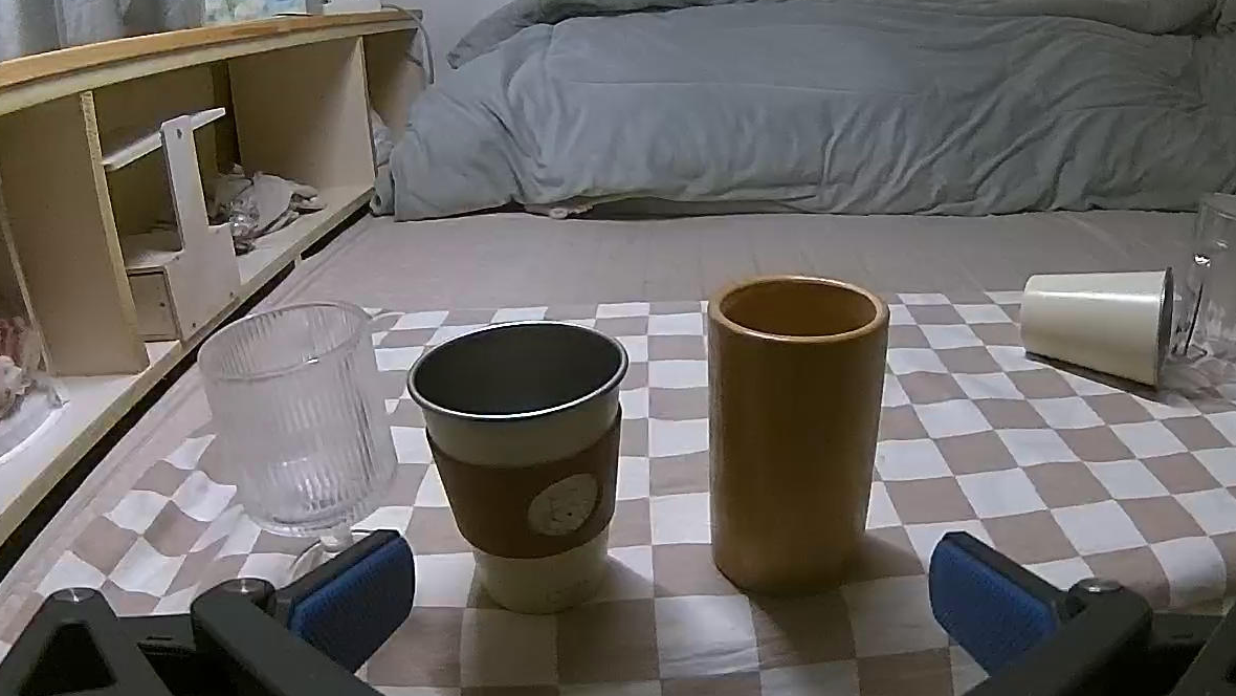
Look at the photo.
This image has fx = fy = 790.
> Which way, left or right, is the correct direction to pan the camera to centre the checkered cloth at (1083, 477)?
right
> Panning which way, right or left, would be a mistake if you want the checkered cloth at (1083, 477) centred in the shot?
left
